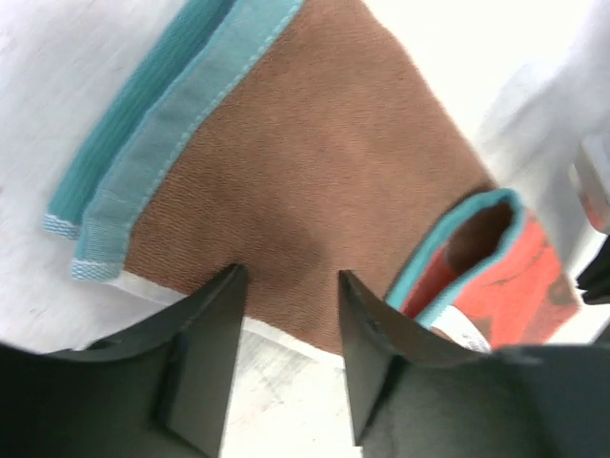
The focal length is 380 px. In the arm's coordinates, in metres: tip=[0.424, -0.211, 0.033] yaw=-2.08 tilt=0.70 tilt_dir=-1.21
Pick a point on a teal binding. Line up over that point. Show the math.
Teal binding: at (197, 19)
Where the gripper would land: (278, 264)
Gap right in the image ≈ -0.026 m
Gap up in the image ≈ 0.090 m
Image right, in the arm's axes = (cos(yaw), sin(yaw)) = (cos(-2.08), sin(-2.08)) = (-0.487, -0.873)
Image up, in the arm's axes = (-sin(yaw), cos(yaw)) = (0.873, -0.487)
Move = gap right × image right + gap up × image up = -0.026 × (-0.487, -0.873) + 0.090 × (0.873, -0.487) = (0.091, -0.021) m
New position = tip + move = (0.424, -0.211) + (0.091, -0.021) = (0.515, -0.232) m
Distance to move = √(0.091² + (-0.021)²) = 0.093 m
Already lined up (within 0.02 m)? 0.093 ≥ 0.02, so no
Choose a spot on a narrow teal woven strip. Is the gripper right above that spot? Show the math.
Narrow teal woven strip: at (253, 24)
Where the gripper would land: (278, 264)
Gap right in the image ≈ -0.009 m
Gap up in the image ≈ 0.089 m
Image right, in the arm's axes = (cos(yaw), sin(yaw)) = (cos(-2.08), sin(-2.08)) = (-0.487, -0.873)
Image up, in the arm's axes = (-sin(yaw), cos(yaw)) = (0.873, -0.487)
Move = gap right × image right + gap up × image up = -0.009 × (-0.487, -0.873) + 0.089 × (0.873, -0.487) = (0.082, -0.035) m
New position = tip + move = (0.424, -0.211) + (0.082, -0.035) = (0.506, -0.246) m
Distance to move = √(0.082² + (-0.035)²) = 0.089 m
Lined up (within 0.02 m)? 0.089 ≥ 0.02, so no
